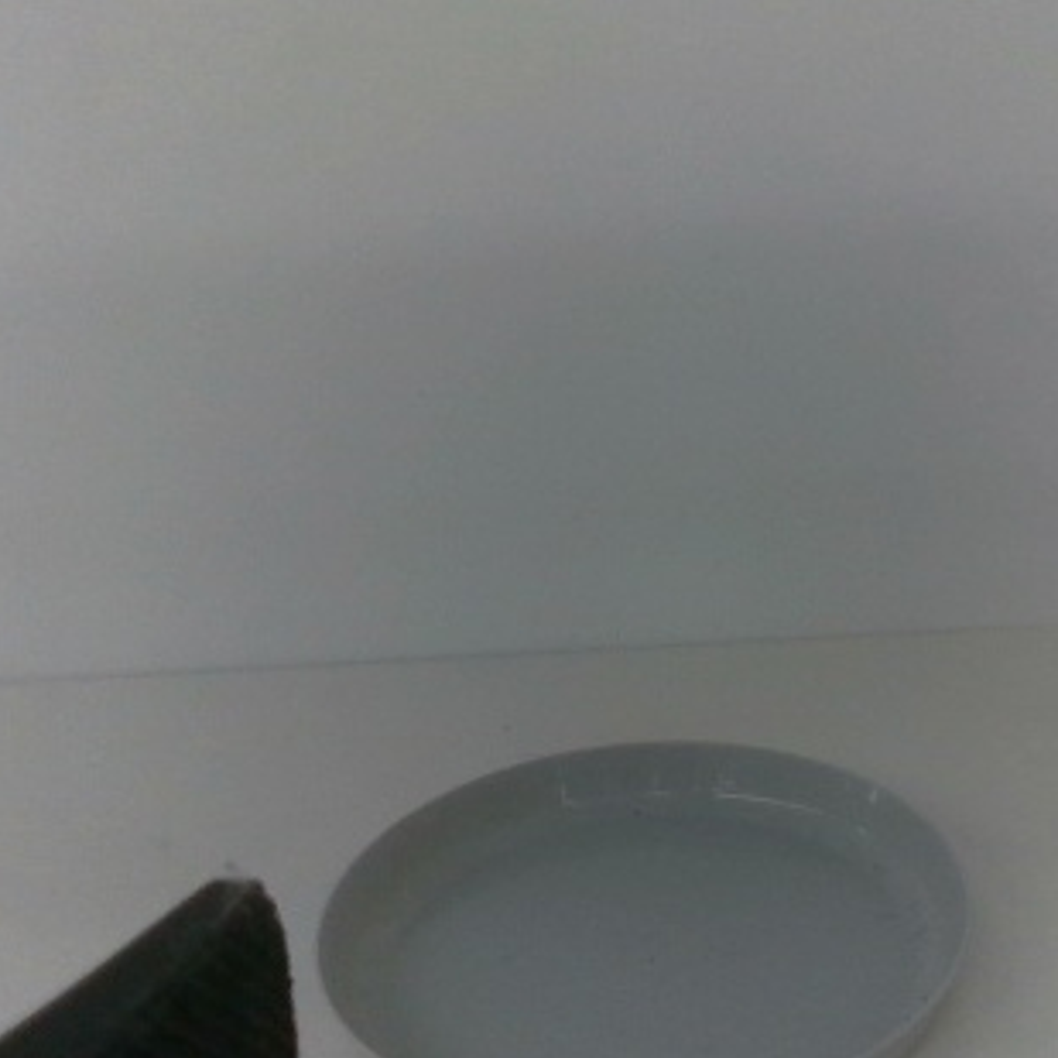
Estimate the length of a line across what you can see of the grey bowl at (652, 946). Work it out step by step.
Real size ≈ 17.9 cm
Edges: (320, 951), (963, 951)
Apparent size = 963 - 320 = 643 px
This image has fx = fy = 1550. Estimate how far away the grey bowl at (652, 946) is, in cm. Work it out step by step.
Distance = focal length * real size / apparent size = 1550 * 17.9 / 643 = 43.1 cm
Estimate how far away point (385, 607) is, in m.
0.662
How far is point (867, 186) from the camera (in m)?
0.600
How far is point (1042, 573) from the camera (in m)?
0.662
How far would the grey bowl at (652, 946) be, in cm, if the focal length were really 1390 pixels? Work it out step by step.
Distance = focal length * real size / apparent size = 1390 * 17.9 / 643 = 38.7 cm
